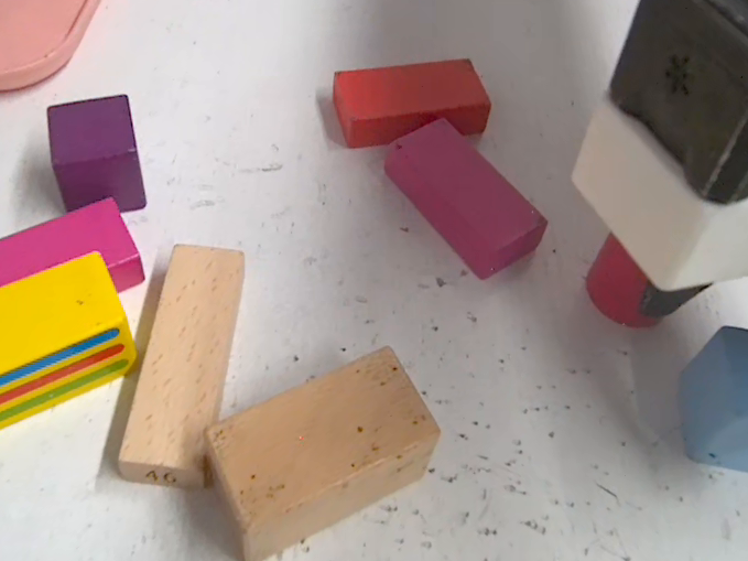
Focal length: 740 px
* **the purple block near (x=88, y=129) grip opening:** 0.029 m
